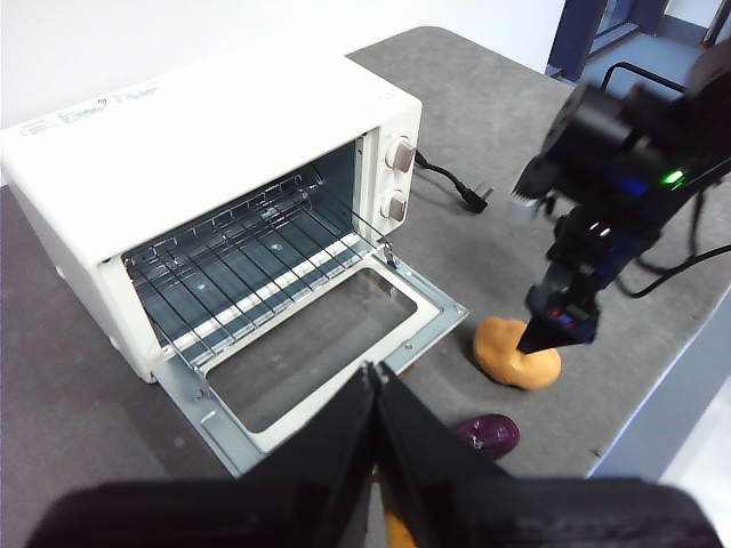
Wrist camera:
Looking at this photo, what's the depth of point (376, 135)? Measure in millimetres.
524 millimetres
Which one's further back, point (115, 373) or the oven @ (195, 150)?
Point (115, 373)
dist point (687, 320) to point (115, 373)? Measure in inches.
25.6 inches
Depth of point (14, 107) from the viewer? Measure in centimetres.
66.9 centimetres
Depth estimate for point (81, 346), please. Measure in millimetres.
560 millimetres
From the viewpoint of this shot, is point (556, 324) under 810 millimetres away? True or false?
True
